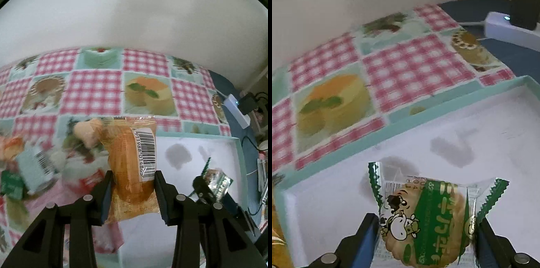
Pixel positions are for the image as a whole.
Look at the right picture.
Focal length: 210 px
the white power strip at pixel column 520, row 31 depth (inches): 10
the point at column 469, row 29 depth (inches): 12
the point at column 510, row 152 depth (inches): 7
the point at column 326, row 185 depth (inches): 8
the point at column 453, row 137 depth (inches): 8
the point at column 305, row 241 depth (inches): 7
